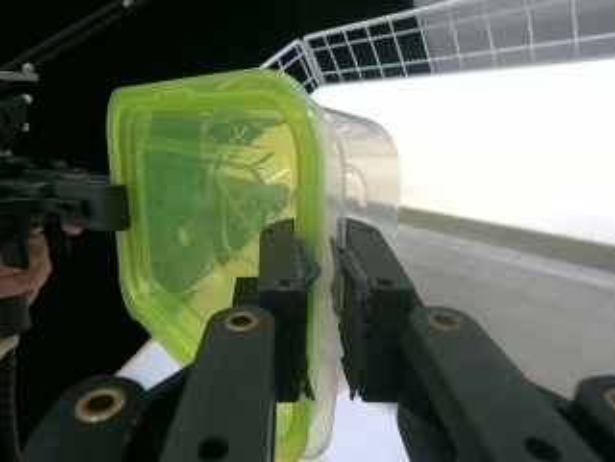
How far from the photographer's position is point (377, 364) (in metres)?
0.08

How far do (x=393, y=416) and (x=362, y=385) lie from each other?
31.9 centimetres

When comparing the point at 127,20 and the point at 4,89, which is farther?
the point at 127,20

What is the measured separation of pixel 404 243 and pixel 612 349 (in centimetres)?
21.9

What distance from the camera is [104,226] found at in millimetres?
205

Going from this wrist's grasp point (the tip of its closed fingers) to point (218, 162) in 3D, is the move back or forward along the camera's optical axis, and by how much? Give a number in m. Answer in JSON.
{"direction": "forward", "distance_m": 0.066}

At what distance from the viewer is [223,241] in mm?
188

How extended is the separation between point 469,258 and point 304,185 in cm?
38.1

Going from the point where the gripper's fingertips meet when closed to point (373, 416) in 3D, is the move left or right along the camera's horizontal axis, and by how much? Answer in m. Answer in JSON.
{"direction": "right", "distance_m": 0.056}

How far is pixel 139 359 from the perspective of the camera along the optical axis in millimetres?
554

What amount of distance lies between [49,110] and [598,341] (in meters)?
1.15

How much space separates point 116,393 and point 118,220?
17.1 cm

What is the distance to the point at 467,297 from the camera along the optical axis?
1.326ft

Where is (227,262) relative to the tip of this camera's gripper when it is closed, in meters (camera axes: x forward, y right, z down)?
(0.078, -0.039, 0.008)

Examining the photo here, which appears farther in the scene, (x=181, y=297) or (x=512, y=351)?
(x=512, y=351)

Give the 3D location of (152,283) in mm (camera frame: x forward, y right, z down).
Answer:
(218, -82, 28)

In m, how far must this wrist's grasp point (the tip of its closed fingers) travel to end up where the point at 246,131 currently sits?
0.08

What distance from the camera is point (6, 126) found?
0.787ft

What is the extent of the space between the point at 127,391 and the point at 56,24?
3.872 feet

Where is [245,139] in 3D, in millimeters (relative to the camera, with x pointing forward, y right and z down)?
(171, -26, -38)

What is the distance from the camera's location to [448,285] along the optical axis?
42.3 cm

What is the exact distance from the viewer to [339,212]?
0.10 metres

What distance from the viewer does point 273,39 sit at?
1289mm

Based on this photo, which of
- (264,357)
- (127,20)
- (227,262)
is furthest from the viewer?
(127,20)

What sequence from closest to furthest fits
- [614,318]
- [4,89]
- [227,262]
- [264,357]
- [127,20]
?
[264,357]
[227,262]
[4,89]
[614,318]
[127,20]

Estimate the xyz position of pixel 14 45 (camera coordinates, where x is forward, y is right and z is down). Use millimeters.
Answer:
(915, -675, -428)
